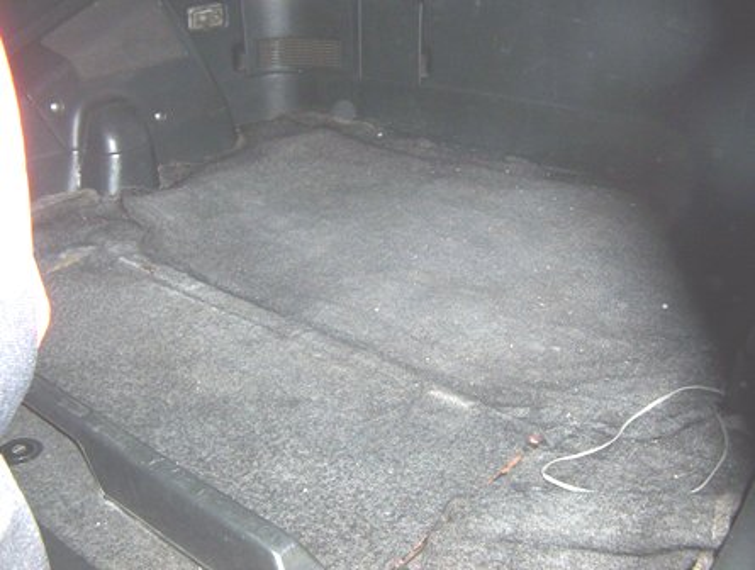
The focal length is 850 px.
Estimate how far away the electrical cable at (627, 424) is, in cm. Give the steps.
Edges: (544, 464), (721, 466)
Actual span ≈ 16.8 cm
Apparent span = sqrt((721 - 544)^2 + (466 - 464)^2) = 177 px
Distance from the camera = focal length * actual span / apparent span = 850 * 16.8 / 177 = 80.7 cm
